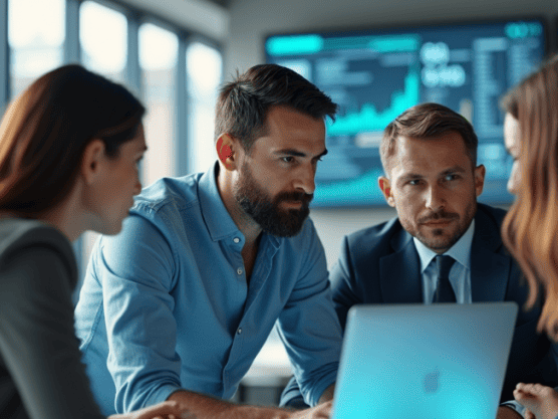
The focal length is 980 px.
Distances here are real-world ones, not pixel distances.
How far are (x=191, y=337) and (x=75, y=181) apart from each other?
786 mm

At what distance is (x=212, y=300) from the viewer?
223cm

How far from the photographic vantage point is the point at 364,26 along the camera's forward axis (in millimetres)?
5827

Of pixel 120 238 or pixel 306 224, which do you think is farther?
pixel 306 224

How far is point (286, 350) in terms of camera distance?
2354mm

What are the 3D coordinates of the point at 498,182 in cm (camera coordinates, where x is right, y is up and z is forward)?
(125, 16, 550)

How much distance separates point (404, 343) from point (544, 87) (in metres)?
0.49

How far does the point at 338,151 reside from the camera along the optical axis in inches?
226

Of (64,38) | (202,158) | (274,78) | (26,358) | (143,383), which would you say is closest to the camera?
(26,358)

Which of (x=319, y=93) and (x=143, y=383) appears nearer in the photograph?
(x=143, y=383)

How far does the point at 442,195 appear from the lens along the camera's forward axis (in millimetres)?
2400

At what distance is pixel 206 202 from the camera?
89.4 inches

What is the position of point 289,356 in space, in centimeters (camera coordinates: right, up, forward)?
(3, -35, 233)

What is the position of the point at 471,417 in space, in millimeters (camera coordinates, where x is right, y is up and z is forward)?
(304, -329, 1521)

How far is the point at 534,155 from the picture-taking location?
154 centimetres

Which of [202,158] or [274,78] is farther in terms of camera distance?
[202,158]

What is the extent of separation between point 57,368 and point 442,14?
4.81 meters

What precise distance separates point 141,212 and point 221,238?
0.22 metres

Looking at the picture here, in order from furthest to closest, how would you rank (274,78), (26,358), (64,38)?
(64,38)
(274,78)
(26,358)

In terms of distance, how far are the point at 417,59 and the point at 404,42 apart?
130mm

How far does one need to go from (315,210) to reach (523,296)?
11.5ft

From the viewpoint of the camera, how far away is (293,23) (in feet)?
19.8

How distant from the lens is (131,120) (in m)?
1.60
